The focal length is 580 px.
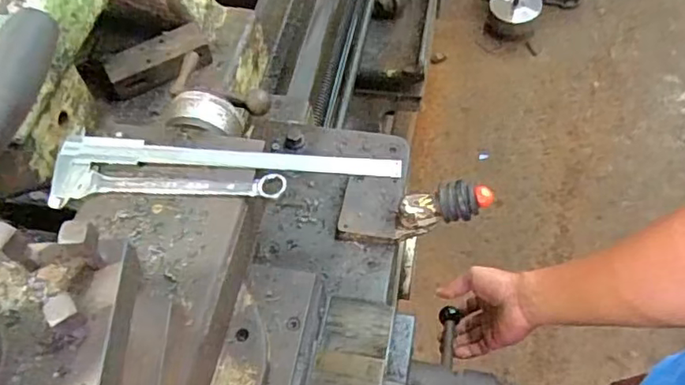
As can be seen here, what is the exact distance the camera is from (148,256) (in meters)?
0.445

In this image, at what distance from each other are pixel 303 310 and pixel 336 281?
2.78 inches

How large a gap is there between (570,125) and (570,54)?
0.874ft

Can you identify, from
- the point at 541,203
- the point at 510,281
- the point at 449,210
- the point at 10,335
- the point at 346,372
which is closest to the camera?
the point at 10,335

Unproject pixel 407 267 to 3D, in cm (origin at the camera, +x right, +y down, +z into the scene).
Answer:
(7.9, 9.2, 70.8)

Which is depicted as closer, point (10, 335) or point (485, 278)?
point (10, 335)

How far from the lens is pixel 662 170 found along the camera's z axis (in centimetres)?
165.0

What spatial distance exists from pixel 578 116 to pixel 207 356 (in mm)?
1615

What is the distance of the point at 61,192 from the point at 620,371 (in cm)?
132.6

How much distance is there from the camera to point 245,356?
1.483ft

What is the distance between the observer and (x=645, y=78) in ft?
5.908

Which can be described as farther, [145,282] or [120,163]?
[120,163]

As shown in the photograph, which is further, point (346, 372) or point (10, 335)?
point (346, 372)

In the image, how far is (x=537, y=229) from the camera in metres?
1.611

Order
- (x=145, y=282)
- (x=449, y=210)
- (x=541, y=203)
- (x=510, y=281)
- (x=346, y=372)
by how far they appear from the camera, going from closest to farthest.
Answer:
(x=145, y=282), (x=346, y=372), (x=449, y=210), (x=510, y=281), (x=541, y=203)

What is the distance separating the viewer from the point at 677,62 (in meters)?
1.820

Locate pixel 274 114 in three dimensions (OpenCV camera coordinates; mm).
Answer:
(-79, -90, 677)

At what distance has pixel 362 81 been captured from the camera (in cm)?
132.2

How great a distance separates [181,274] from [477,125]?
1495 millimetres

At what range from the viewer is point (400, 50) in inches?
53.08

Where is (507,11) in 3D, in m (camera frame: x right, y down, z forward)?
(0.530, -0.580, 1.876)

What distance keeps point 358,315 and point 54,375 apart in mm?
298

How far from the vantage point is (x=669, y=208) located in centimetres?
162.1
